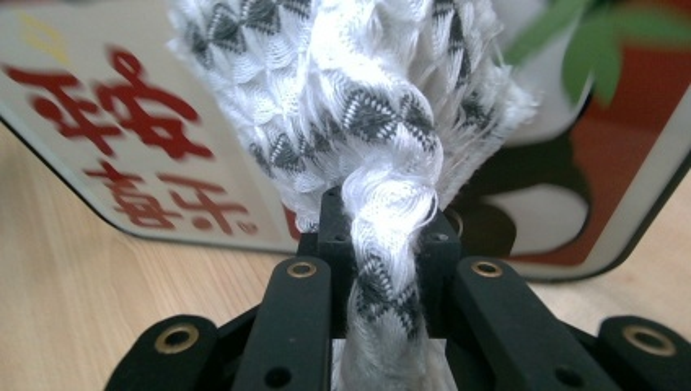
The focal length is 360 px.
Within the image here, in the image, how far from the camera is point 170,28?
0.12 metres

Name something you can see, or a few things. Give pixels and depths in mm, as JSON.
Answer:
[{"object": "cloth", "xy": [359, 106], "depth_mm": 71}, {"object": "board", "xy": [123, 123], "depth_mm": 164}]

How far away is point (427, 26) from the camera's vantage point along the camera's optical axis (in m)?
0.07

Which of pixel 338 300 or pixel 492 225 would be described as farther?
pixel 492 225

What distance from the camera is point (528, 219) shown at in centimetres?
14.7

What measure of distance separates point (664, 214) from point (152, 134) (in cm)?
25.3

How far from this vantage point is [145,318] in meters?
0.23

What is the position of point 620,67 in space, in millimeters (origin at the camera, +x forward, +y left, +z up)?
(96, -75, 35)

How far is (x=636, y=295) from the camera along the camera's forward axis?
165mm

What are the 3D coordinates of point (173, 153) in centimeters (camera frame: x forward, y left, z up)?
(17.1, 8.3, 2.0)

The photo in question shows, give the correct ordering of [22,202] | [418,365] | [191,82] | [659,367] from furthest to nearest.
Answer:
[22,202], [191,82], [418,365], [659,367]

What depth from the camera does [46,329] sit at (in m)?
0.24

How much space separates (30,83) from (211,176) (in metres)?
0.09

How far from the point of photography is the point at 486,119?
0.261 ft

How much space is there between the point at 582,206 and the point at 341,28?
4.73 inches

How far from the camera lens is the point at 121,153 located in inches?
7.20

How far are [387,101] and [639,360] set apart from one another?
0.06 m
